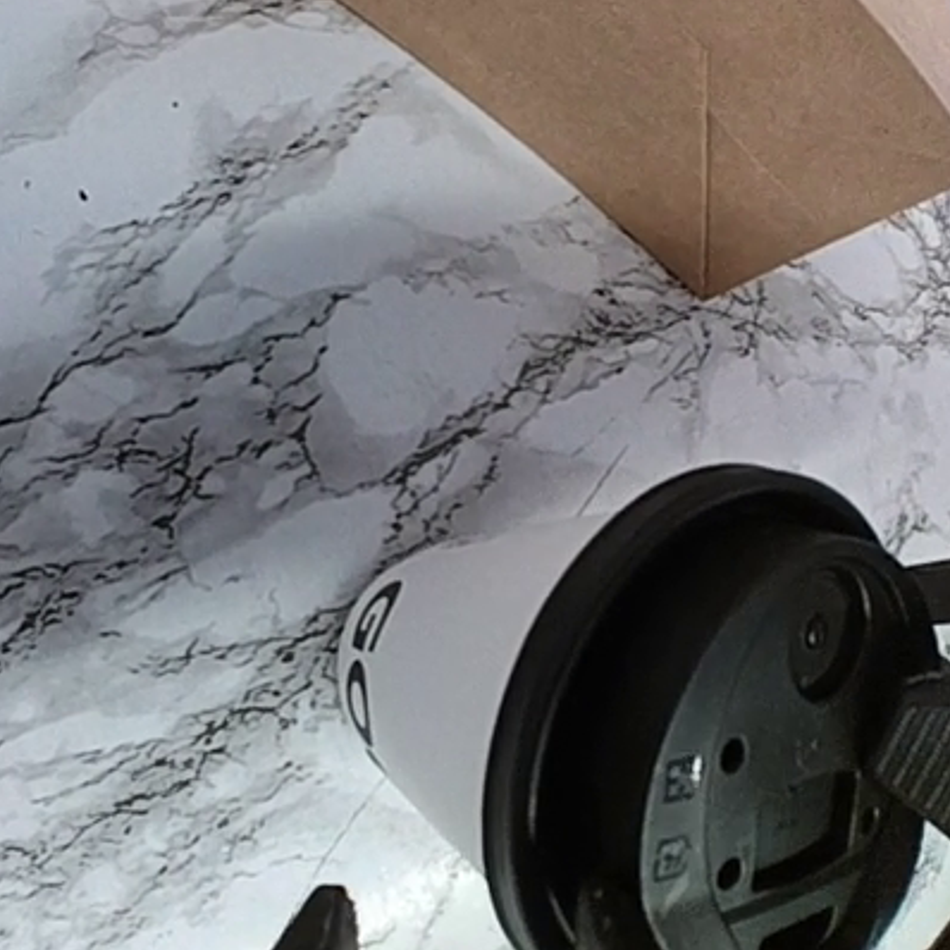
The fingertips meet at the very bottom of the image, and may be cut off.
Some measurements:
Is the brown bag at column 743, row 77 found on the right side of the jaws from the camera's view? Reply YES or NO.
YES
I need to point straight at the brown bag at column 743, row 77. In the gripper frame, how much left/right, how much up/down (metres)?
right: 0.078 m; up: 0.112 m
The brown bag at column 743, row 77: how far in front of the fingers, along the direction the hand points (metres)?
about 0.163 m
